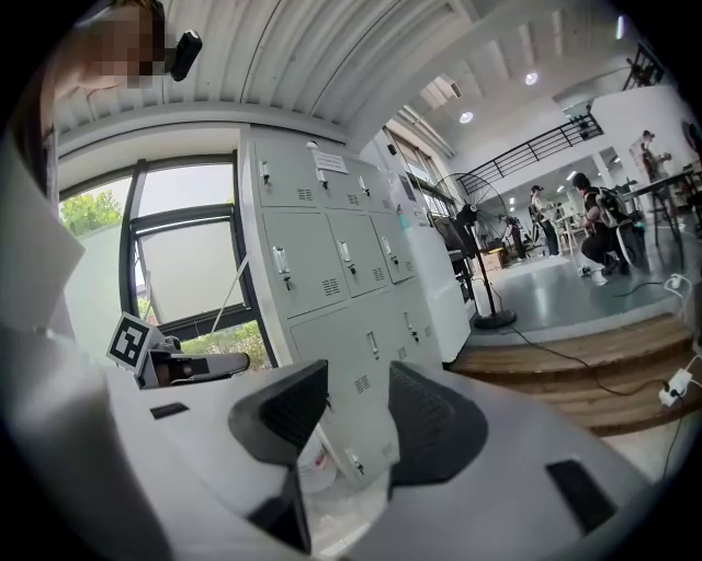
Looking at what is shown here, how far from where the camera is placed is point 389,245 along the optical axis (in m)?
0.96

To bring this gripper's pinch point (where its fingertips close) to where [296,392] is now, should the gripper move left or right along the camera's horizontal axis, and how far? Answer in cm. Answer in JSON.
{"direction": "left", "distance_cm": 2.0}

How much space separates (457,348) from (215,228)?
6.848ft

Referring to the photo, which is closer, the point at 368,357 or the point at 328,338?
the point at 328,338

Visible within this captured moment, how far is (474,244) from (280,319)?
1.67 metres

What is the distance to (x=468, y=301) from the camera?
1.71 meters

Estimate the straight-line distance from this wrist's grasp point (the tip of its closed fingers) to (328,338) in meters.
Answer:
0.55

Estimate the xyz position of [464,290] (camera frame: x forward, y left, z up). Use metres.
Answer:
(1.911, -1.418, -0.118)

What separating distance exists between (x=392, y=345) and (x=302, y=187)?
0.89m

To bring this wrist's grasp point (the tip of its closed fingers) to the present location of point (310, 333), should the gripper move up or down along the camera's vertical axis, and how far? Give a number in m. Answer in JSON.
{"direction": "down", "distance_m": 0.139}

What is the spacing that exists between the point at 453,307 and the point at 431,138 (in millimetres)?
5935

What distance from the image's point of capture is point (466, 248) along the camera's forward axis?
7.260ft

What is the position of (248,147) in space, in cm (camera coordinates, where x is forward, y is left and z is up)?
(58.3, 50.9, 64.6)

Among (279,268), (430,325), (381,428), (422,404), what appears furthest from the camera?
(430,325)

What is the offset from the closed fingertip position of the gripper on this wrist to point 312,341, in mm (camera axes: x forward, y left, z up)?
(476, 150, -167)

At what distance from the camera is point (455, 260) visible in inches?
68.16

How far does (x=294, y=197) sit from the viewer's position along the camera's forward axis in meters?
0.67

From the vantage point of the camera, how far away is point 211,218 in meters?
1.01

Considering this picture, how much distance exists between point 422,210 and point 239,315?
283.3 centimetres

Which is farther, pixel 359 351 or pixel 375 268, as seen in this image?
pixel 375 268

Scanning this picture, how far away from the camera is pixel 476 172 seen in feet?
14.53

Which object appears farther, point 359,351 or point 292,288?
point 359,351

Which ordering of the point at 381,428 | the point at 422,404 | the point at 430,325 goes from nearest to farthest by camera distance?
the point at 422,404 < the point at 381,428 < the point at 430,325

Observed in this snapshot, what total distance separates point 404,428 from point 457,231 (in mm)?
2840

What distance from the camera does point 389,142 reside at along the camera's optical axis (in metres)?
2.50

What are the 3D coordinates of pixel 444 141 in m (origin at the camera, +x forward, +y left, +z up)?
(4.273, -3.105, 4.834)

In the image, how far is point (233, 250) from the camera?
1.10 metres
